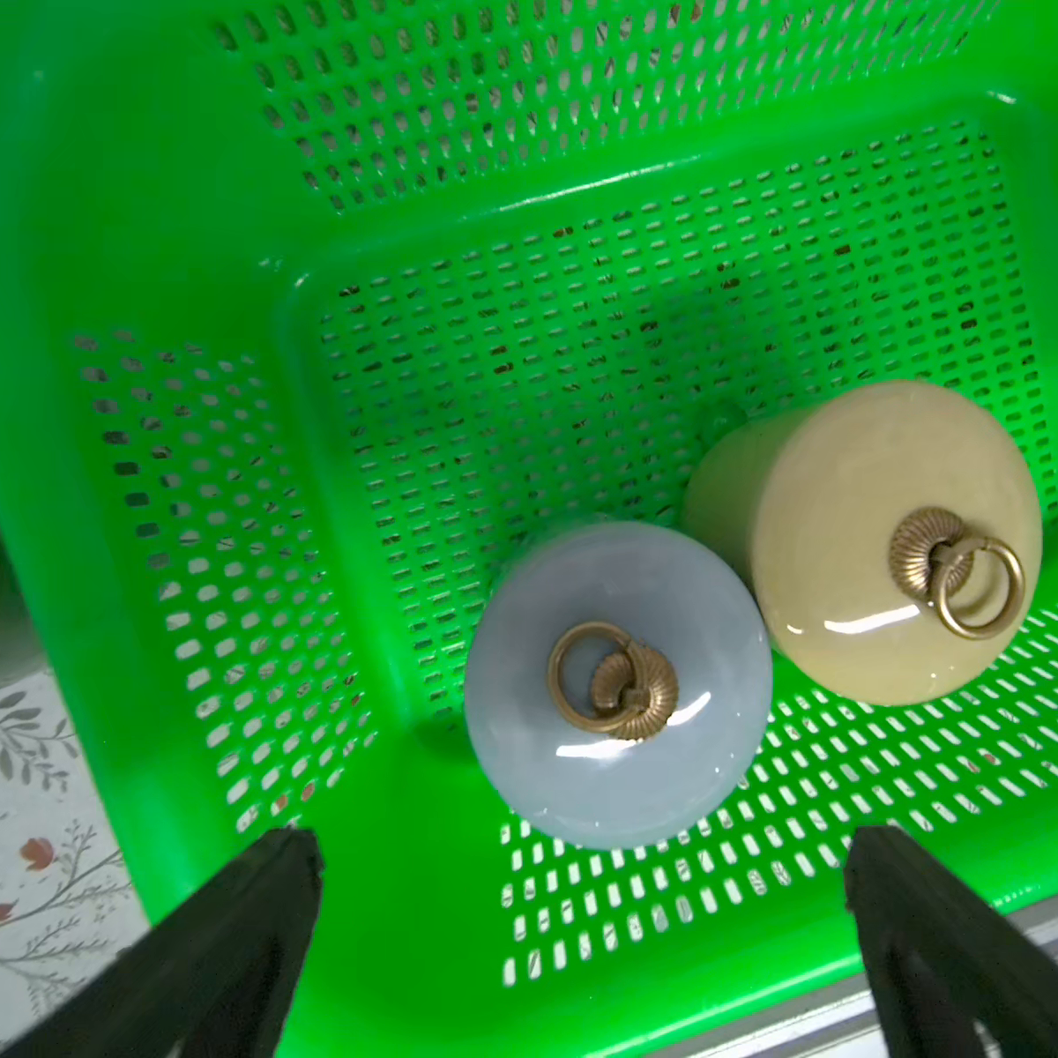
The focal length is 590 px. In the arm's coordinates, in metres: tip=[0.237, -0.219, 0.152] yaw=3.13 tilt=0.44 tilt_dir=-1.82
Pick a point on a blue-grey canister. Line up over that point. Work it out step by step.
Blue-grey canister: pixel (572, 778)
Going straight down, the gripper lands at: (584, 744)
Offset right in the picture ≈ -0.003 m
Offset up in the picture ≈ -0.008 m
Picture right, in the arm's axes = (cos(yaw), sin(yaw)) = (cos(3.13), sin(3.13)) = (-1.000, 0.012)
Picture up, in the arm's axes = (-sin(yaw), cos(yaw)) = (-0.012, -1.000)
Move = offset right * picture right + offset up * picture up = -0.003 * (-1.000, 0.012) + (-0.008) * (-0.012, -1.000) = (0.003, 0.008) m
Target = tip + move = (0.237, -0.219) + (0.003, 0.008) = (0.240, -0.211) m
Length of the move = sqrt(0.003^2 + 0.008^2) = 0.009 m
Lined up before the move (within 0.02 m)? 0.009 < 0.02, so yes
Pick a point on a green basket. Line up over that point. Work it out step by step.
Green basket: pixel (159, 276)
Going straight down, the gripper lands at: (584, 744)
Offset right in the picture ≈ -0.110 m
Offset up in the picture ≈ 0.111 m
Picture right, in the arm's axes = (cos(yaw), sin(yaw)) = (cos(3.13), sin(3.13)) = (-1.000, 0.012)
Picture up, in the arm's axes = (-sin(yaw), cos(yaw)) = (-0.012, -1.000)
Move = offset right * picture right + offset up * picture up = -0.110 * (-1.000, 0.012) + 0.111 * (-0.012, -1.000) = (0.109, -0.112) m
Target = tip + move = (0.237, -0.219) + (0.109, -0.112) = (0.346, -0.331) m
Length of the move = sqrt(0.109^2 + (-0.112)^2) = 0.156 m
Lined up before the move (within 0.02 m)? 0.156 >= 0.02, so no
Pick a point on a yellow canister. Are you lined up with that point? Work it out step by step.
Yellow canister: pixel (830, 569)
Going straight down, the gripper lands at: (584, 744)
Offset right in the picture ≈ 0.062 m
Offset up in the picture ≈ 0.038 m
Picture right, in the arm's axes = (cos(yaw), sin(yaw)) = (cos(3.13), sin(3.13)) = (-1.000, 0.012)
Picture up, in the arm's axes = (-sin(yaw), cos(yaw)) = (-0.012, -1.000)
Move = offset right * picture right + offset up * picture up = 0.062 * (-1.000, 0.012) + 0.038 * (-0.012, -1.000) = (-0.062, -0.037) m
Target = tip + move = (0.237, -0.219) + (-0.062, -0.037) = (0.175, -0.256) m
Length of the move = sqrt((-0.062)^2 + (-0.037)^2) = 0.072 m
Lined up (within 0.02 m)? 0.072 >= 0.02, so no
